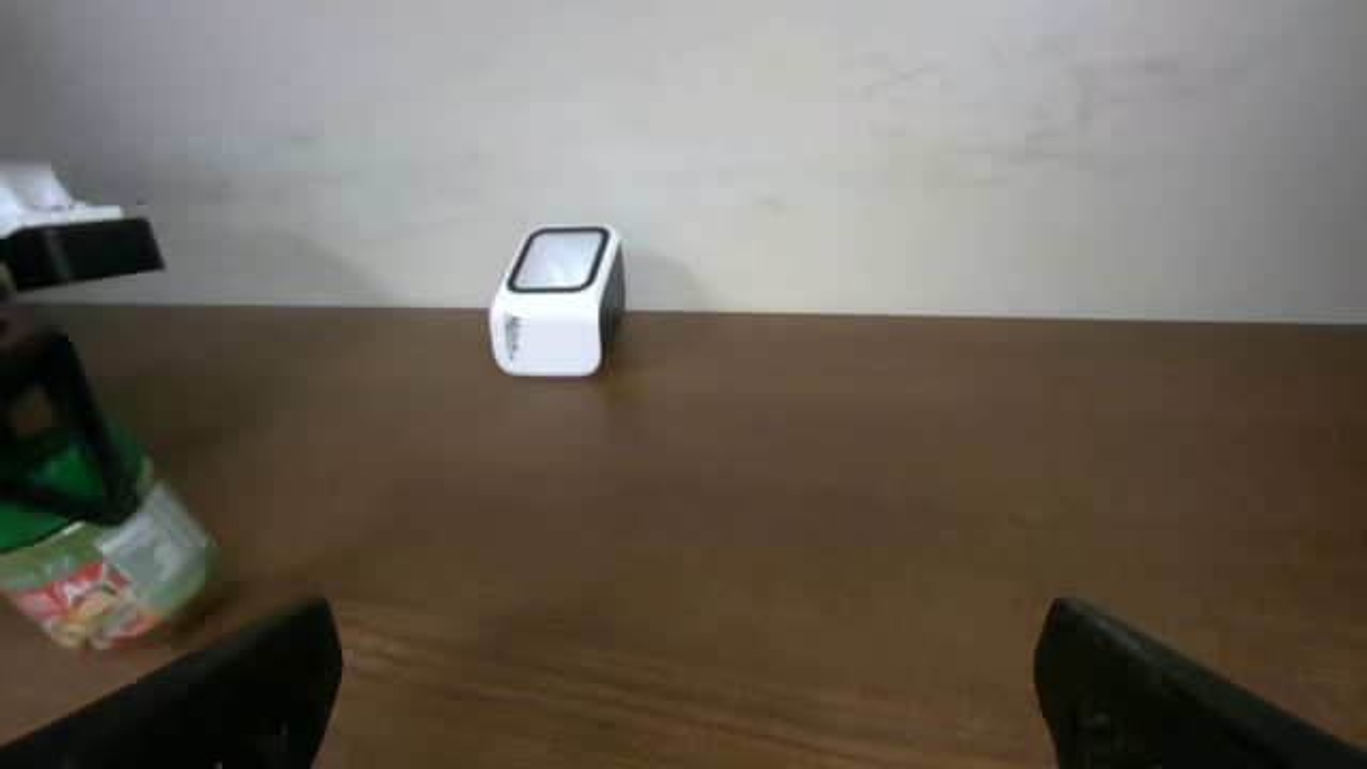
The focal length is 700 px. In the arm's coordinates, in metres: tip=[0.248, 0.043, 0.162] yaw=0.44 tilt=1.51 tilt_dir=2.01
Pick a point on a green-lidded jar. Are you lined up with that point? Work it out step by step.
Green-lidded jar: pixel (105, 567)
Spot straight below the gripper: below the image
Error right in the image ≈ -0.248 m
Error up in the image ≈ 0.148 m
Image right, in the arm's axes = (cos(yaw), sin(yaw)) = (cos(0.44), sin(0.44)) = (0.905, 0.426)
Image up, in the arm's axes = (-sin(yaw), cos(yaw)) = (-0.426, 0.905)
Move = error right × image right + error up × image up = -0.248 × (0.905, 0.426) + 0.148 × (-0.426, 0.905) = (-0.287, 0.028) m
Target = tip + move = (0.248, 0.043) + (-0.287, 0.028) = (-0.039, 0.071) m
Length of the move = √((-0.287)² + 0.028²) = 0.288 m
Lined up (within 0.02 m)? 0.288 ≥ 0.02, so no
